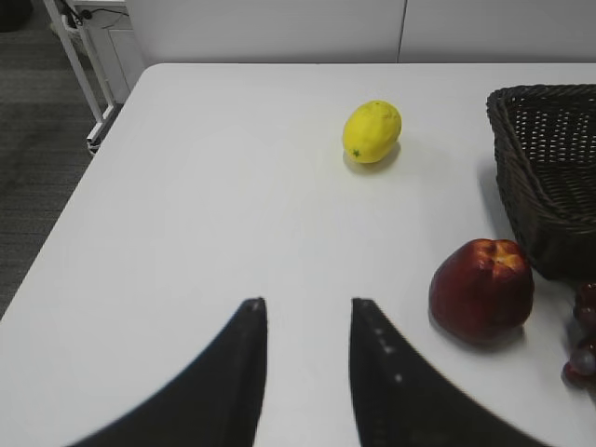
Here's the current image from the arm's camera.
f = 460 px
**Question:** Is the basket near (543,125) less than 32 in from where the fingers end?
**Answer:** Yes

